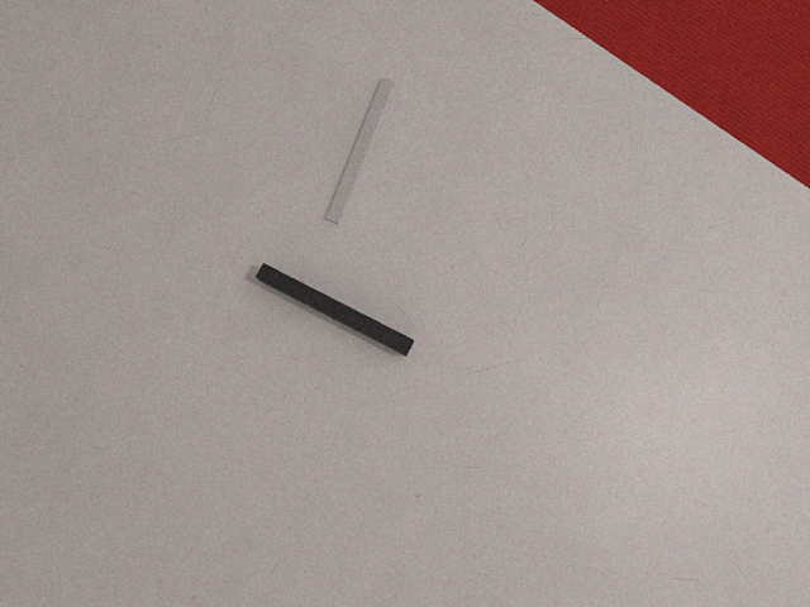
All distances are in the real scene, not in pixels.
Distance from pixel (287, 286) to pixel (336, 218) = 55 millimeters
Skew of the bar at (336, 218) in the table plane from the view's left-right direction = 70°
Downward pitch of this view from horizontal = 79°
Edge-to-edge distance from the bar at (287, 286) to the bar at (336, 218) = 44 millimeters
